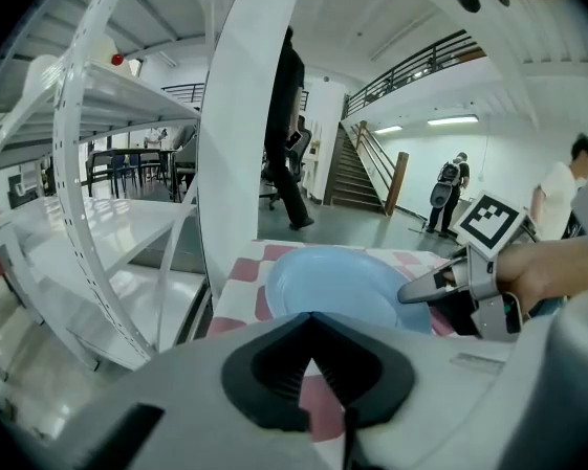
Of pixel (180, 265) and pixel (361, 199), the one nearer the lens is pixel (180, 265).
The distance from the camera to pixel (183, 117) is 0.49 m.
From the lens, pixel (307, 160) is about 2.84 m away.
